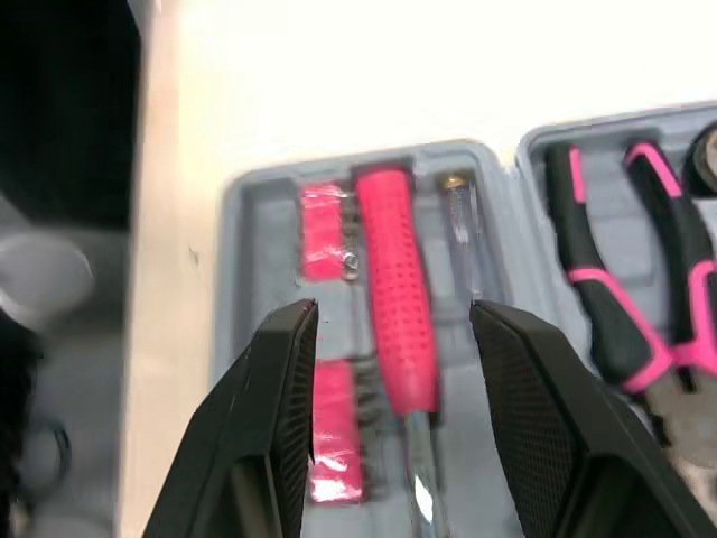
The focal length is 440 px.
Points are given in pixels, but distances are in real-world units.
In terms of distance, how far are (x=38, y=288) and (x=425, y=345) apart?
283 millimetres

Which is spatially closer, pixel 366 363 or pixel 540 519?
pixel 540 519

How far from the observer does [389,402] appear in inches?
6.26

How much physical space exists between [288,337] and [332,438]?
0.088m

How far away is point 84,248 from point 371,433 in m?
0.272

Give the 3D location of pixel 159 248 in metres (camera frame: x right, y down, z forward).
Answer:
(-0.097, -0.007, 0.216)

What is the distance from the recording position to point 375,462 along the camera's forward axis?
0.491ft

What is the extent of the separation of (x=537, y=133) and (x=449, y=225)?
0.060m

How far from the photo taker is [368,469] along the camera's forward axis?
148 mm

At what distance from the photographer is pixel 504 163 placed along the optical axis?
20.6 cm

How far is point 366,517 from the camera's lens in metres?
0.143

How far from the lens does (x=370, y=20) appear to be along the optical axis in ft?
0.882

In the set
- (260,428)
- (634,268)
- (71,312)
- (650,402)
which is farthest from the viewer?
(71,312)

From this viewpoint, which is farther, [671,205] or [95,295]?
[95,295]

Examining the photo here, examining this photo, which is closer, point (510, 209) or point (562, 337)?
point (562, 337)

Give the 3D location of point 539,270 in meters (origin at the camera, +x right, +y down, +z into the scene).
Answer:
(0.068, 0.003, 0.167)

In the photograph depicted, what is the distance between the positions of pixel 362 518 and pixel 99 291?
25.8 centimetres

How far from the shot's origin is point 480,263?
0.176 meters

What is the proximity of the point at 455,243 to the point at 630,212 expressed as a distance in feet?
0.229

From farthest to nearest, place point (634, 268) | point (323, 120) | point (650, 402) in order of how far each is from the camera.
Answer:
1. point (323, 120)
2. point (634, 268)
3. point (650, 402)

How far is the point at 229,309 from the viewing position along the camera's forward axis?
18.0cm

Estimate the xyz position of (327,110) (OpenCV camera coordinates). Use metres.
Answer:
(-0.017, -0.082, 0.241)

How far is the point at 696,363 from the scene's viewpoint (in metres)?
0.142
